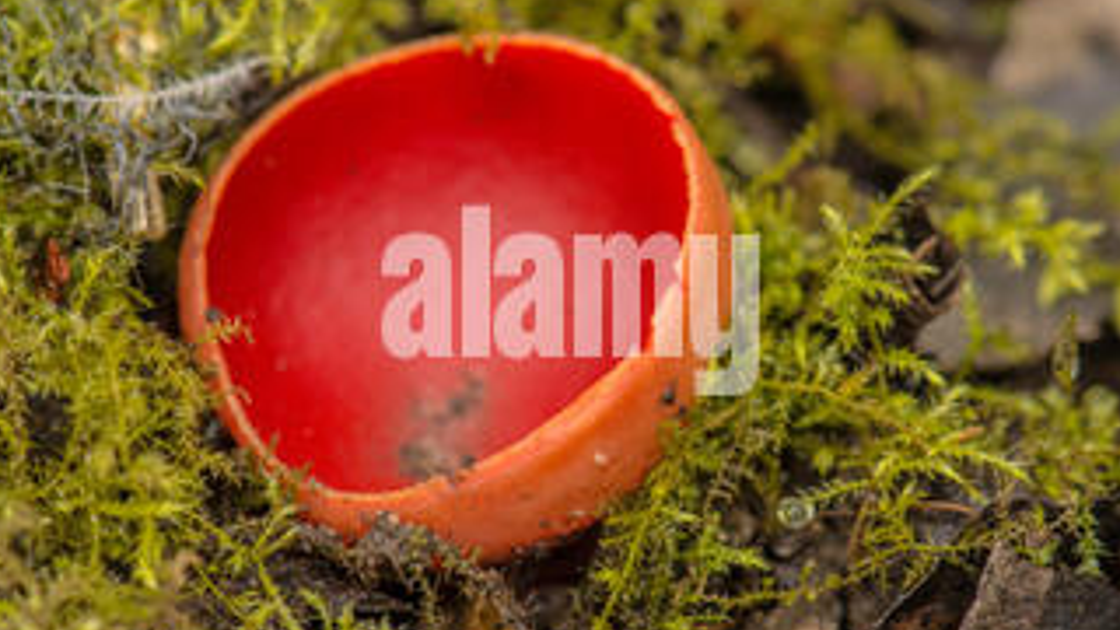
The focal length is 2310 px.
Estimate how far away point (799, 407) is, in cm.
15.1
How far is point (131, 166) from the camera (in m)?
0.148
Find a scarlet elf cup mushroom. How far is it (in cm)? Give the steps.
Pixel: (460, 288)
Opposite edges: (208, 372), (726, 197)
Size in pixels = √((726 − 208)² + (372 − 197)²) = 547 px
Actual size ≈ 3.7 cm
Depth = focal length × actual size / size in pixels = 2310 × 3.7 / 547 = 15.6 cm
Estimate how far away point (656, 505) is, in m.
0.138
